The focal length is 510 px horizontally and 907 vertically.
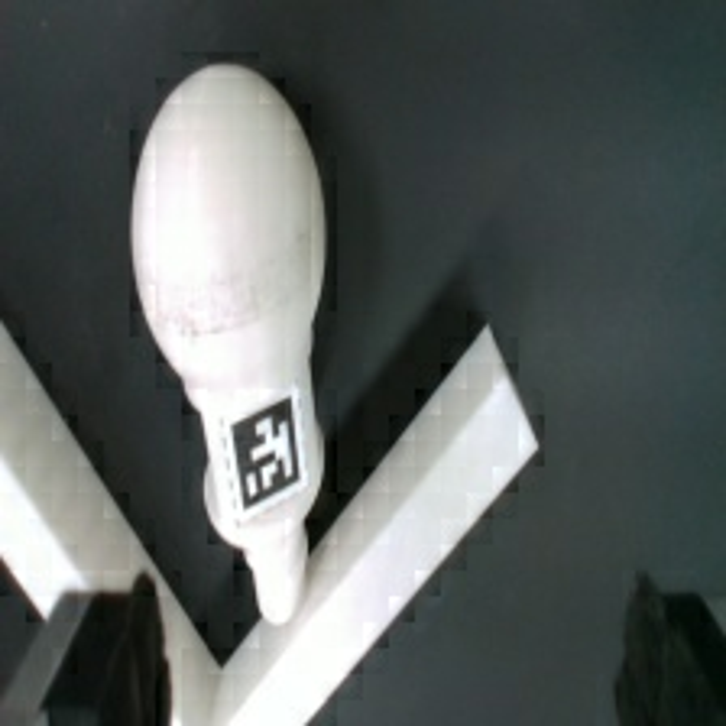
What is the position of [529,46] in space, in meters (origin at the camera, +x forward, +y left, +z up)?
(0.186, -0.059, 0.063)

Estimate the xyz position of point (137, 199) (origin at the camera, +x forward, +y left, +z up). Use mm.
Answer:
(158, 71, 27)

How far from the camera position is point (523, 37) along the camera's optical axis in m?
0.185

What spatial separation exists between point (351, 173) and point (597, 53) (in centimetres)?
9.3

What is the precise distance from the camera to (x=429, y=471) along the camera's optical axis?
0.618 ft

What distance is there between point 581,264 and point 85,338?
0.200 meters

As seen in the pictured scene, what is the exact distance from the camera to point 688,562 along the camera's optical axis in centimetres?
23.0

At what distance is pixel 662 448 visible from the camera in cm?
21.9

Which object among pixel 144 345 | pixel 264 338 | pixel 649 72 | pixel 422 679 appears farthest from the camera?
pixel 422 679

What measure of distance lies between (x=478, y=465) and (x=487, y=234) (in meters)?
0.051

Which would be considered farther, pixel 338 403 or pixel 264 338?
pixel 338 403

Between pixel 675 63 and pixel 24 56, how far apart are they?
237 millimetres

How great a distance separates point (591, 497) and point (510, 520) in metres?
0.035

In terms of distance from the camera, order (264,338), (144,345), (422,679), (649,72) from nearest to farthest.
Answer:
(264,338), (649,72), (144,345), (422,679)

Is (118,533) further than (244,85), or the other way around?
(118,533)

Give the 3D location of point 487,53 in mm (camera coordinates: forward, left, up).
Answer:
(187, -43, 62)

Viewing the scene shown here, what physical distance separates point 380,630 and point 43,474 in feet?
0.447

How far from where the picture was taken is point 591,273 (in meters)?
0.203

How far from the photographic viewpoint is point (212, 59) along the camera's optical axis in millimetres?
187

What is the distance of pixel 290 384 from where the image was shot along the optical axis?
0.170 meters

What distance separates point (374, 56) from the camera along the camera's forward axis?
18.7 centimetres

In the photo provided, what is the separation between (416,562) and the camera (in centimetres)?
19.5

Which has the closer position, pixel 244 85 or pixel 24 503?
pixel 244 85
